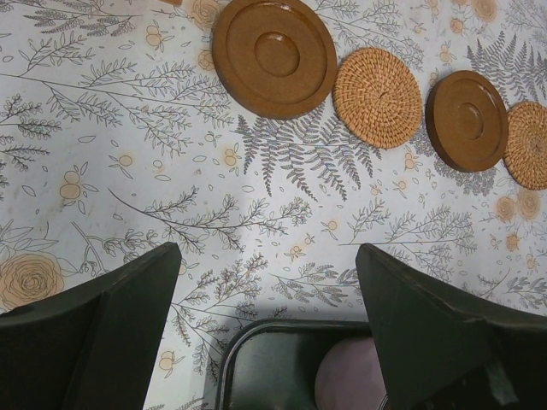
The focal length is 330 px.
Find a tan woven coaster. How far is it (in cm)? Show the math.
Location: (377, 91)
Edge pixels: (343, 62), (414, 134)
Size in pixels = sqrt((414 - 343)^2 + (134 - 62)^2) = 101 px
Real size: about 9.8 cm
Distance from the camera = focal length * real size / size in pixels = 330 * 9.8 / 101 = 32.0 cm
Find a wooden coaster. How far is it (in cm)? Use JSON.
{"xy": [274, 55], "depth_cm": 28.2}
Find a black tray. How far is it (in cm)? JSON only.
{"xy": [272, 359], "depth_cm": 26.7}
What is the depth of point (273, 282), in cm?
27.4
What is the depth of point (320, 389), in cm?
26.1
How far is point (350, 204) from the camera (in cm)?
30.4
